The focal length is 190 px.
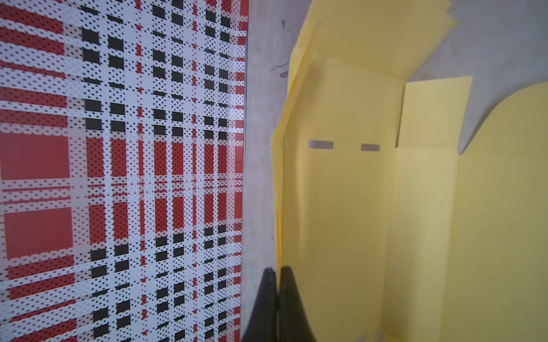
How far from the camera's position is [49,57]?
31.0 cm

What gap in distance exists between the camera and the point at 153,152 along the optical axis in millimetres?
405

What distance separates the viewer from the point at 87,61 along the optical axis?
1.105ft

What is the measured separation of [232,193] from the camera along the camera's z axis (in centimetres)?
51.3

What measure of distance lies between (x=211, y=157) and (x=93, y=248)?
0.891 ft

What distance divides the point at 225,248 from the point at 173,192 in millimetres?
194

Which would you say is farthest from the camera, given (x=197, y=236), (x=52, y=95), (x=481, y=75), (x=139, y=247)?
(x=197, y=236)

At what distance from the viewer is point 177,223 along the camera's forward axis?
0.441 metres

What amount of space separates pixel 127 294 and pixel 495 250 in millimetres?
555

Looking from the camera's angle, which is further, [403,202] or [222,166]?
[222,166]

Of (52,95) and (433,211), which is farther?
(52,95)

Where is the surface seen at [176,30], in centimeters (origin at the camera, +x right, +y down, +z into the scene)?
(-21.6, -27.6, 41.0)

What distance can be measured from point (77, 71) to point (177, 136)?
0.179 metres

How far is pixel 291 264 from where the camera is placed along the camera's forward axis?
0.128 meters

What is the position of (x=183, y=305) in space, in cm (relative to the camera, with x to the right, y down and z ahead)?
(-22.6, 30.3, 45.8)

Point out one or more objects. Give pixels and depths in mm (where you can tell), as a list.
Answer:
- paper box [341, 207]
- table [260, 165]: 384 mm

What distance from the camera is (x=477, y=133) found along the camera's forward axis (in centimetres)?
12.4

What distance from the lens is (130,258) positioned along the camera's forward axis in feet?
1.291
